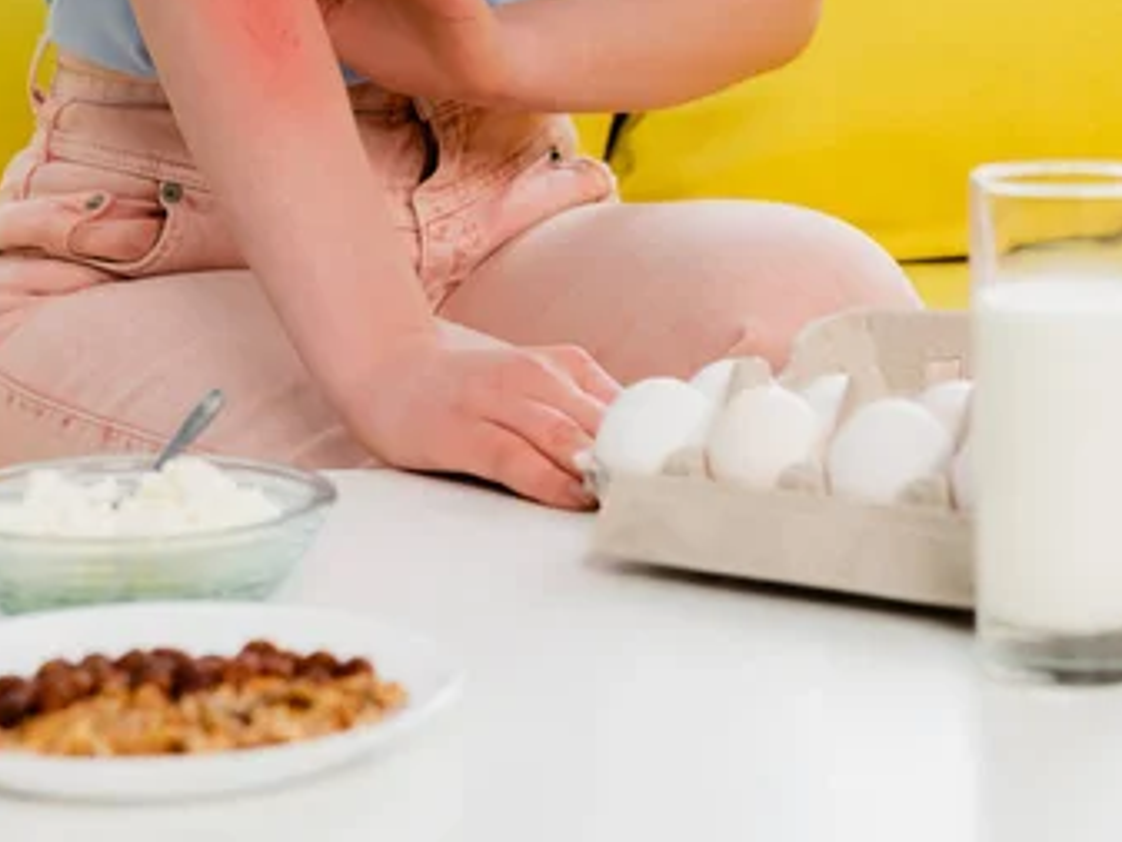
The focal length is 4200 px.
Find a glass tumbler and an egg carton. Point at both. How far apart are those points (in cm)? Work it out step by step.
Glass tumbler: at (1073, 417), depth ≈ 123.5 cm
Egg carton: at (927, 510), depth ≈ 133.4 cm
Difference across the image ≈ 4.9 cm
Depth difference = 133.4 - 123.5 = 9.9 cm
Distance = √(difference across the image² + depth difference²) = √(4.9² + 9.9²) = 11.0 cm
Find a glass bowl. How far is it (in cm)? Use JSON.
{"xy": [131, 554], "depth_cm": 134.2}
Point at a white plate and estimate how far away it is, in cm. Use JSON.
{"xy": [121, 630], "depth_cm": 129.1}
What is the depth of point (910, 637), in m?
1.334
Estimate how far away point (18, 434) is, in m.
1.757
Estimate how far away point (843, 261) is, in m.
1.783
